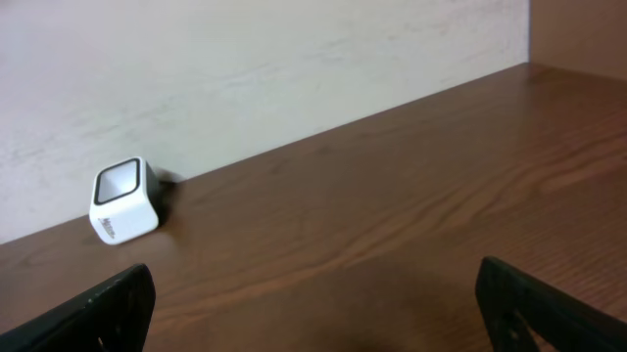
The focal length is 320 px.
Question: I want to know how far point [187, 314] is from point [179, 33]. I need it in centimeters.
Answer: 41.0 centimeters

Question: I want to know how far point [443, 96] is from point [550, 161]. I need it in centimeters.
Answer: 26.7 centimeters

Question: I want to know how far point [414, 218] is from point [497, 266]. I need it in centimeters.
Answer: 26.9 centimeters

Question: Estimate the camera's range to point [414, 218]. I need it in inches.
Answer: 13.6 inches

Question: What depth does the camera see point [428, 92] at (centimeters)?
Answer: 60.7 centimeters

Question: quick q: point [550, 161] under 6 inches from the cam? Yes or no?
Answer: no

